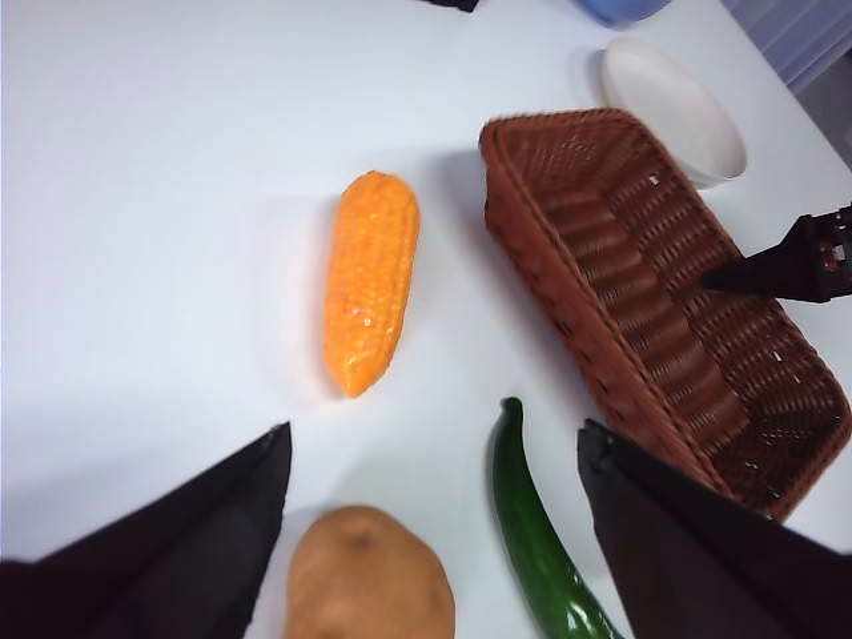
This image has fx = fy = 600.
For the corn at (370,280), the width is 1.7 inches.
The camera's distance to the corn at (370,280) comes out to 12.0 inches.
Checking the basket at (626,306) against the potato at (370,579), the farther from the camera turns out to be the basket.
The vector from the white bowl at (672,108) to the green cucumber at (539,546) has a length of 22.7 inches.
